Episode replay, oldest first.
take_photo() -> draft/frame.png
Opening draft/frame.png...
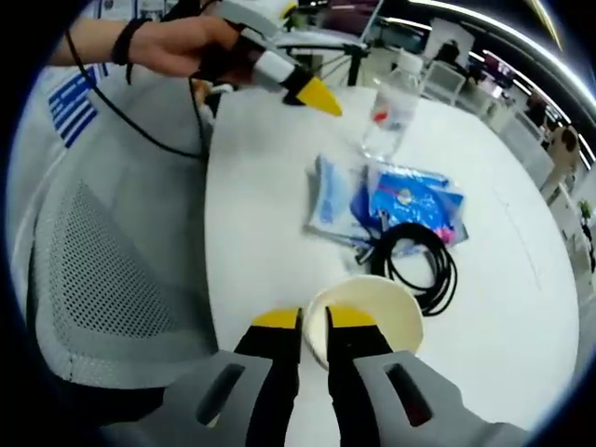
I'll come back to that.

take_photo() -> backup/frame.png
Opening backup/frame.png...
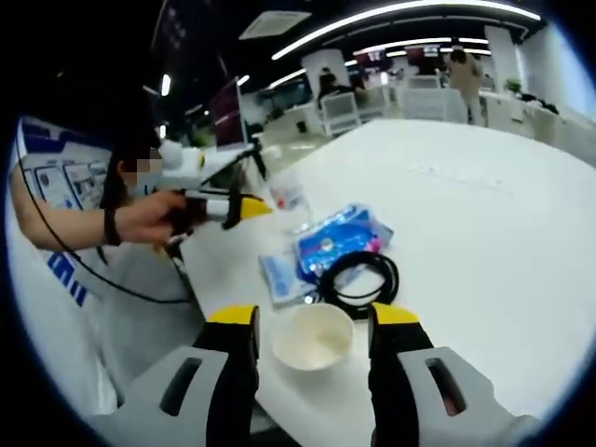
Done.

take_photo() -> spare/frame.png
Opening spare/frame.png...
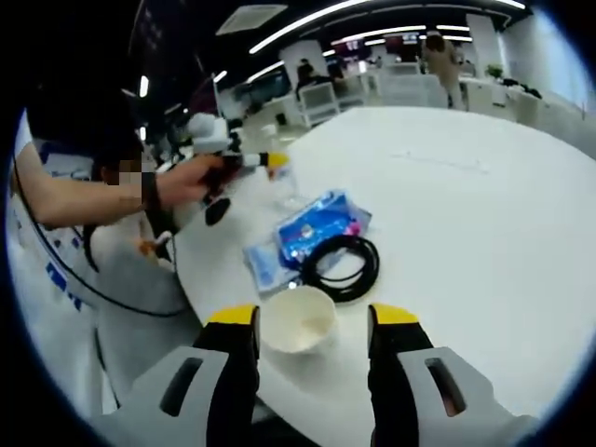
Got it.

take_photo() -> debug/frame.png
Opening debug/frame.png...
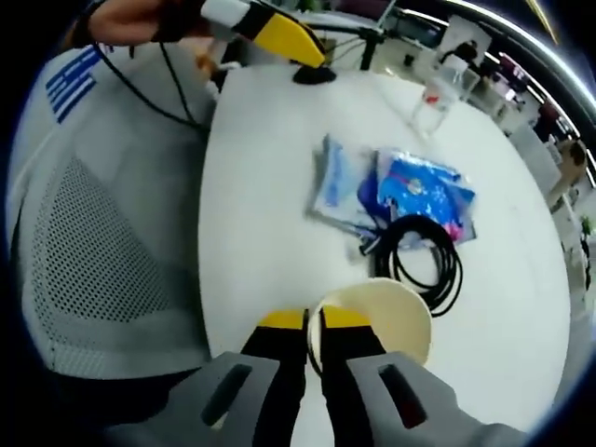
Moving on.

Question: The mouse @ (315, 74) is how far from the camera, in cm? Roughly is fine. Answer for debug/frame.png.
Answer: About 34cm.

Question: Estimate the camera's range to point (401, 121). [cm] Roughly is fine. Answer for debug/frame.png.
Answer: About 32cm.

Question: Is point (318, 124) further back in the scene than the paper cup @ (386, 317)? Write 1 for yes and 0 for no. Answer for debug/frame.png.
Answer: 1

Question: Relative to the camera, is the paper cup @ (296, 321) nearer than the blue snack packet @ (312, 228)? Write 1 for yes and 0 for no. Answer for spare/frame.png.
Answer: 1

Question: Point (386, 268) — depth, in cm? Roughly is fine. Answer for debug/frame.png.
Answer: About 16cm.

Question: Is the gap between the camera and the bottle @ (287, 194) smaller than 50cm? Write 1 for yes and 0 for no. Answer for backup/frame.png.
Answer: 1

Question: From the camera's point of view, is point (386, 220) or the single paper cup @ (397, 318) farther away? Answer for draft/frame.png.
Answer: Point (386, 220).

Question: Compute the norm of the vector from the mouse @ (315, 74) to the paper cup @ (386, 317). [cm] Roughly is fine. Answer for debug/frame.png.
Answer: About 43cm.

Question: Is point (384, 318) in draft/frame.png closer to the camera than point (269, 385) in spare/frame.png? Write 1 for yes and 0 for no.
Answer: 1

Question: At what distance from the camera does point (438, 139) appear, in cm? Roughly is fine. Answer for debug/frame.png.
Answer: About 31cm.

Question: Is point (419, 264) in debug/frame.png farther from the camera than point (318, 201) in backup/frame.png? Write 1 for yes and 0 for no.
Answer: 0

